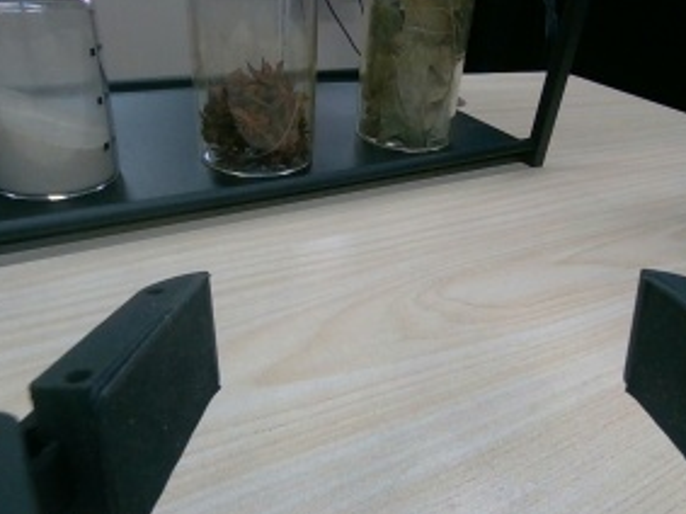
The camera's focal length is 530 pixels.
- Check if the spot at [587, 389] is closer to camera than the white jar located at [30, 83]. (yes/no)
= Yes
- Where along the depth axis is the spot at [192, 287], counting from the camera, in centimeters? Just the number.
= 9.4
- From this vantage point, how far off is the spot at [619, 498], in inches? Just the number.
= 5.6
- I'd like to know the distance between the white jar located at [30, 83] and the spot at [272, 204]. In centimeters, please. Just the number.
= 11.5
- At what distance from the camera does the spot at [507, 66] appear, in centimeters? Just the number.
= 144.0
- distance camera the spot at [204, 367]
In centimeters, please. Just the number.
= 9.9
